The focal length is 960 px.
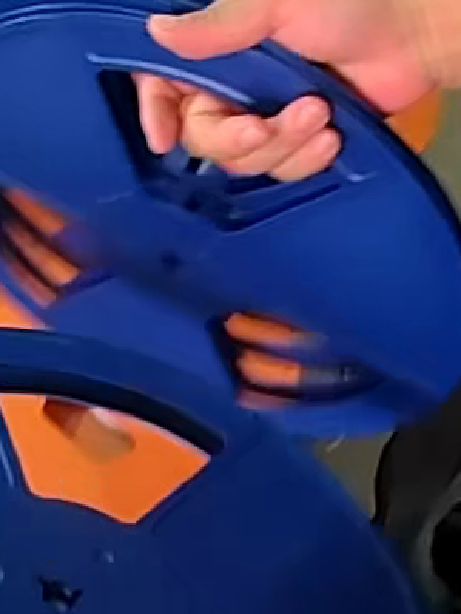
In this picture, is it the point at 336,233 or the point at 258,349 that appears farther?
the point at 258,349

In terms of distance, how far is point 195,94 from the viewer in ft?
1.394

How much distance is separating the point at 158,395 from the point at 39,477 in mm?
307

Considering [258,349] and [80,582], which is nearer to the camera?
[80,582]

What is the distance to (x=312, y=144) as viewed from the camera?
414mm

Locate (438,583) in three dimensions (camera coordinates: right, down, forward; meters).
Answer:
(0.089, 0.119, 0.430)

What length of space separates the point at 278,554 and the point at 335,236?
5.93 inches

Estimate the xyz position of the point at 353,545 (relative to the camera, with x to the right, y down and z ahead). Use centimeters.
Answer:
(5.5, 10.7, 44.5)

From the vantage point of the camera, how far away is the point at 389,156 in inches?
16.37

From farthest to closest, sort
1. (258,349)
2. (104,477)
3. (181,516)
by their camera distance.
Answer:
(104,477) > (258,349) > (181,516)

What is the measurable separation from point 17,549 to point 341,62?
0.242m

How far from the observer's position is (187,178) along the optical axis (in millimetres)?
492

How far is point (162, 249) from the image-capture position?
526 millimetres

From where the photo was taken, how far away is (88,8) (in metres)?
0.413

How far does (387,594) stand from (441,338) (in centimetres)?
12.9

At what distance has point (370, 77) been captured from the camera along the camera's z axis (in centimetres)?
40.9

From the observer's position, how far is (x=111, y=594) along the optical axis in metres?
0.388

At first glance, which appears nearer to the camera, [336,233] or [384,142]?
[384,142]

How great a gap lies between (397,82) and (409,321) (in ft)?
0.434

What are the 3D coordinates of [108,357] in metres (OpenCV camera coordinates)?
(-0.064, 0.026, 0.502)

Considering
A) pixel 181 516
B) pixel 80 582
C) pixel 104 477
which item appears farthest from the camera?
pixel 104 477

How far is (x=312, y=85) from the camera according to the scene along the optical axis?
0.403 meters

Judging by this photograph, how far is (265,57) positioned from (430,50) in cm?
6.8
